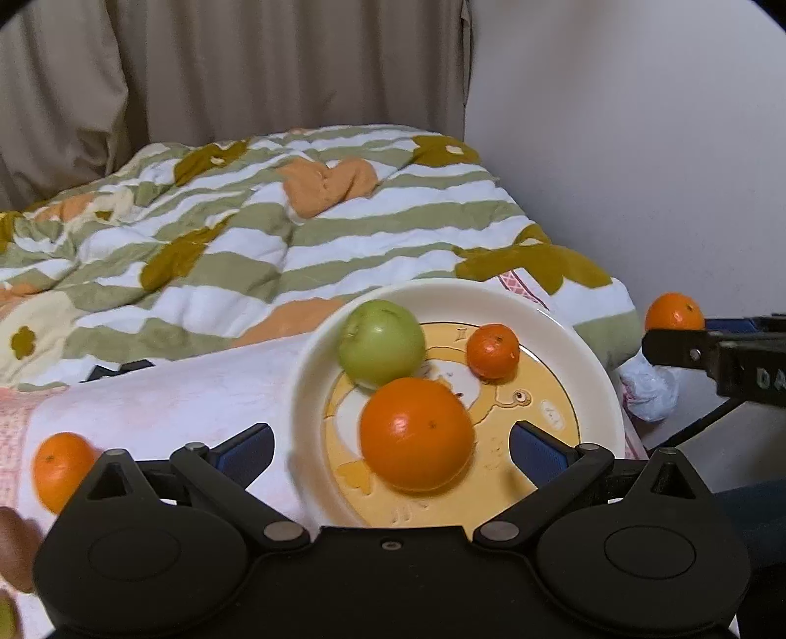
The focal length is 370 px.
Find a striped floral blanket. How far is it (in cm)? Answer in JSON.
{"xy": [214, 247], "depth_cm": 54.1}
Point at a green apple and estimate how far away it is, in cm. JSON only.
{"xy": [383, 340], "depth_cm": 20.3}
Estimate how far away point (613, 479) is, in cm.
8.4
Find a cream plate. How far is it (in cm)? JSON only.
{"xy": [560, 389], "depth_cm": 23.4}
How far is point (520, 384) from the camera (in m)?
0.24
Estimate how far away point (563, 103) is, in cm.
64.9
